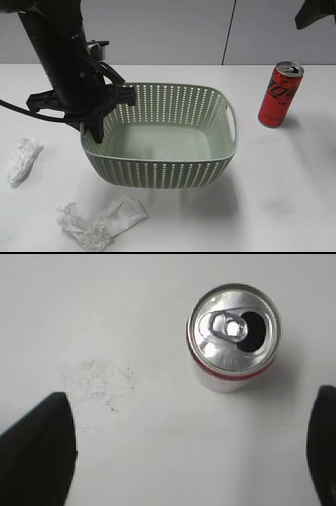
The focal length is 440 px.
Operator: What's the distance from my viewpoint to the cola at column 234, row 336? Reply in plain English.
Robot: The camera is separated from the cola at column 234, row 336 by 246 mm.
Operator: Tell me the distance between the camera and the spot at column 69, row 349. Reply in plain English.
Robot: The spot at column 69, row 349 sits 396 mm from the camera.
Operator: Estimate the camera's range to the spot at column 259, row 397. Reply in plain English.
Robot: In this image, the depth of the spot at column 259, row 397 is roughly 377 mm.
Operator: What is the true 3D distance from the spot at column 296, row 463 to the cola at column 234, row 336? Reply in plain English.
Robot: A straight line from the spot at column 296, row 463 to the cola at column 234, row 336 would be 170 mm long.
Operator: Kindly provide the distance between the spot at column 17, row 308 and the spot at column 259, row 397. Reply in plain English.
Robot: The actual distance between the spot at column 17, row 308 and the spot at column 259, row 397 is close to 229 mm.
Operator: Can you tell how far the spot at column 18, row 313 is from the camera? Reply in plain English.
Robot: Relative to the camera, the spot at column 18, row 313 sits at a depth of 404 mm.
